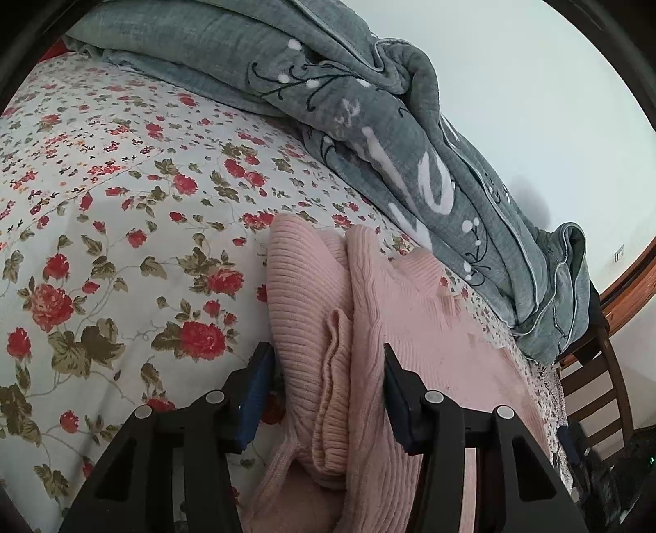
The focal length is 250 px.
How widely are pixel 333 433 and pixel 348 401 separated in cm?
1.5

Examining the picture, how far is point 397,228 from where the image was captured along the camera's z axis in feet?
1.12

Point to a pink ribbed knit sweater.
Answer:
[394, 312]

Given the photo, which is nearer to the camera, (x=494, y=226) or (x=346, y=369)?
(x=346, y=369)

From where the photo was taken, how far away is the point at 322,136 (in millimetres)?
297

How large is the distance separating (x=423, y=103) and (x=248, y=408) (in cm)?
40.3

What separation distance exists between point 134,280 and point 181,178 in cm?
9.1

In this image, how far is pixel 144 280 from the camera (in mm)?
95

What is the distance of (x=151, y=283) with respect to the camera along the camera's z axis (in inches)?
3.82

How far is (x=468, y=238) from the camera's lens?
359mm

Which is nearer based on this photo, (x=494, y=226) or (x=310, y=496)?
(x=310, y=496)

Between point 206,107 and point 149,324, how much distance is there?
0.28 m

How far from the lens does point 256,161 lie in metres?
0.23

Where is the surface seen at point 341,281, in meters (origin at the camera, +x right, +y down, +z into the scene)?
(0.010, -0.002, 0.139)

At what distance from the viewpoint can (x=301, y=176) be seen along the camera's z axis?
0.834 ft

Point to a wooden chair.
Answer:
[584,376]

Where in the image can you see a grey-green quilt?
(369, 123)

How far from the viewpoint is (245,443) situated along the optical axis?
0.210ft

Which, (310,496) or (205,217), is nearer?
(310,496)

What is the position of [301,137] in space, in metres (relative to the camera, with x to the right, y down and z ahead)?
(-0.034, -0.225, 0.337)

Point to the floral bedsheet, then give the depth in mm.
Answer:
[123, 213], 100 mm
